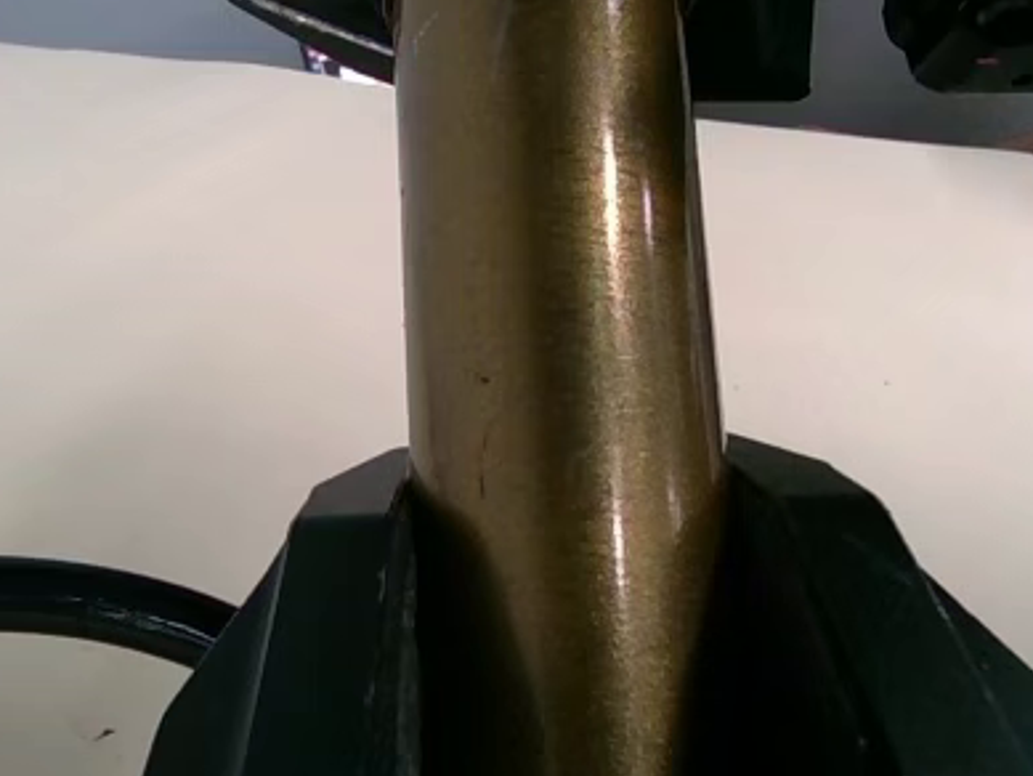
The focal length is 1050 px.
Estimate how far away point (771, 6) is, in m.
0.125
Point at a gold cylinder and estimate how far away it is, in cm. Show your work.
Pixel: (561, 391)
Endpoints: (411, 465), (722, 453)
Size in the image = sqrt((722 - 411)^2 + (465 - 453)^2) = 311 px
True size: about 2.4 cm
Distance from the camera = focal length * true size / size in the image = 1050 * 2.4 / 311 = 8.1 cm
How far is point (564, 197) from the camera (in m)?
0.081
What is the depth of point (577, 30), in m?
0.082
